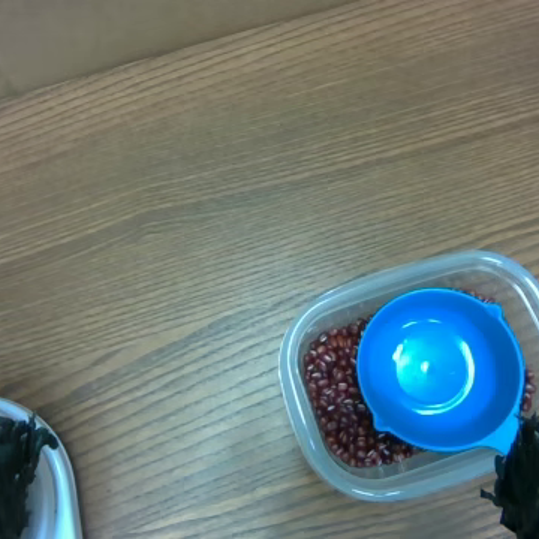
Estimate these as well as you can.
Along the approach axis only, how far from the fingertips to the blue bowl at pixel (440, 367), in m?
Roughly 0.168 metres.

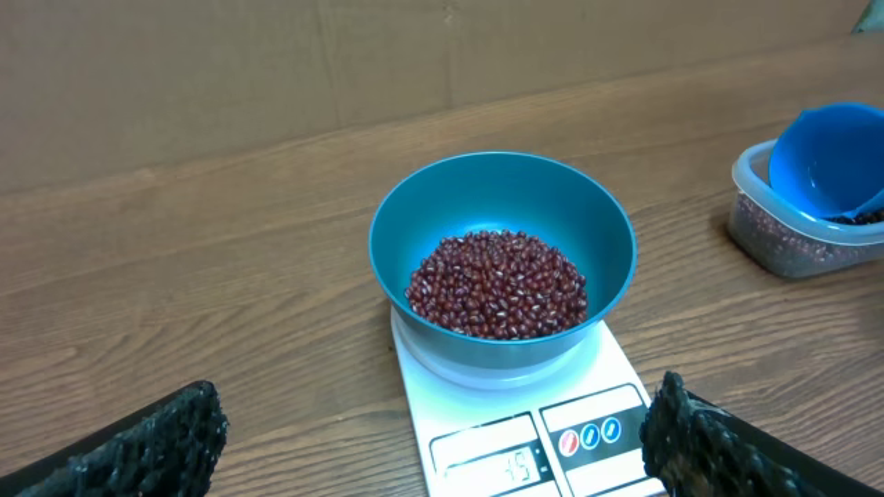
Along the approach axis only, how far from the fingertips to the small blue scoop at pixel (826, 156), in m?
Roughly 0.290 metres.

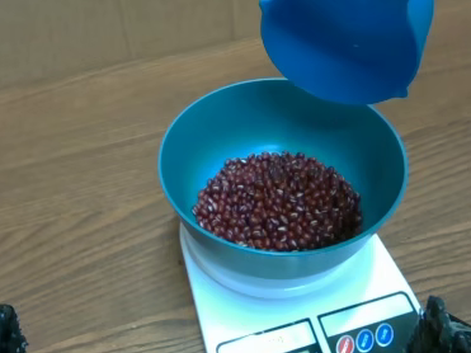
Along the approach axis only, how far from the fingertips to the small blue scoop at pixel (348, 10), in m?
Roughly 0.145 metres.

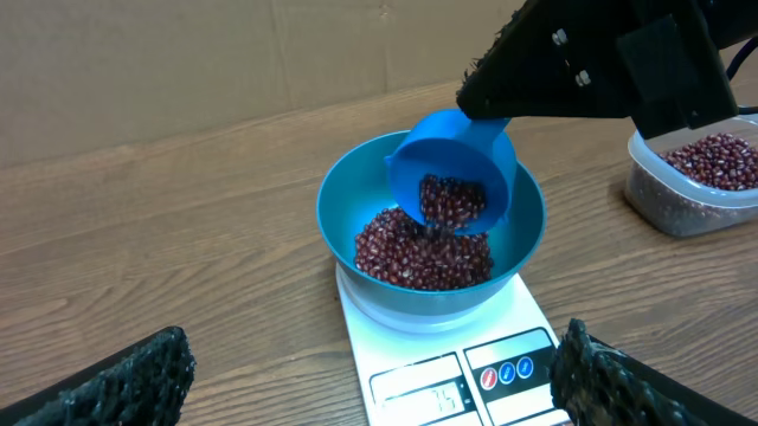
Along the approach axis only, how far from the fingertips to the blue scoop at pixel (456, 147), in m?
Roughly 0.159 metres.

